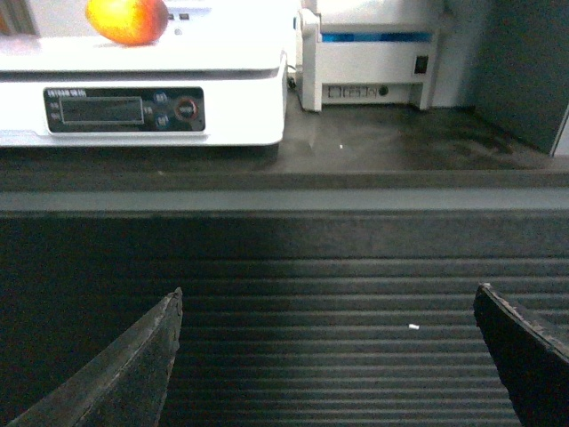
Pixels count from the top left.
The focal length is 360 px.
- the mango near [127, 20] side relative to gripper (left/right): left
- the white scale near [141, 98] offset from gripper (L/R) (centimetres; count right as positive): -13
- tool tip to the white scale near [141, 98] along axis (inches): 9
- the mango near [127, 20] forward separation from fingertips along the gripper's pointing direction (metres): 0.32
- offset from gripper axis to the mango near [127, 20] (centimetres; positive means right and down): (-17, -6)
